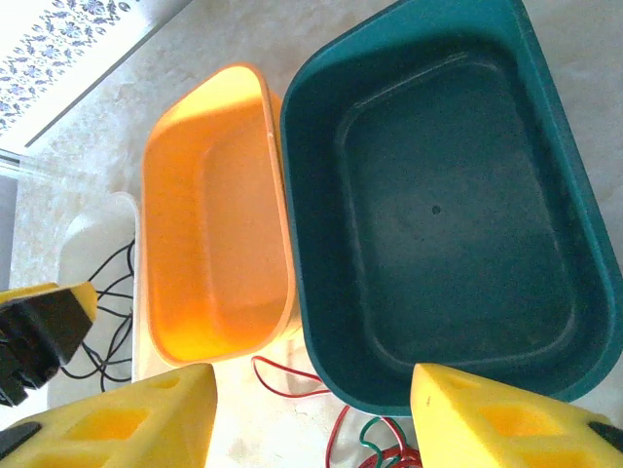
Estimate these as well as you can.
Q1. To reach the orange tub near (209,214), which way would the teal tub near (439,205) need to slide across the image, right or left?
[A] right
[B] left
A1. [B] left

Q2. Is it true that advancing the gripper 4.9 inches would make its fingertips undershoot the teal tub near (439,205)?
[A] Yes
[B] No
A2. [A] Yes

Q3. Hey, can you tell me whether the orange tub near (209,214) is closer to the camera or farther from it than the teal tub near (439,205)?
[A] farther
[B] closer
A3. [A] farther

